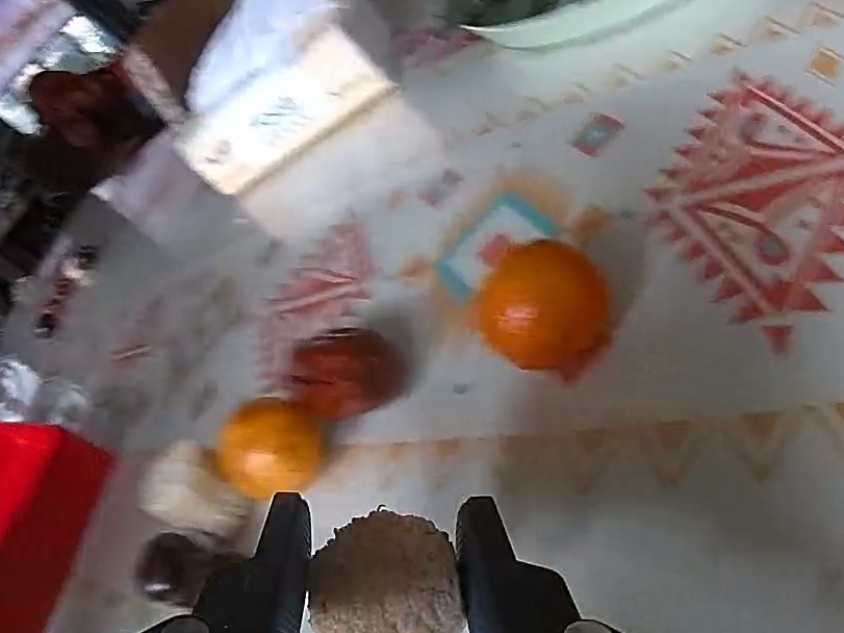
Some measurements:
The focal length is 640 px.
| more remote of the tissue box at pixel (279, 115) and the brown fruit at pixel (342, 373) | the tissue box |
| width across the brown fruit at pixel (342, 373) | 35 millimeters |
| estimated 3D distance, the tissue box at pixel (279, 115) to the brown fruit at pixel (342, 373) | 239 millimeters |
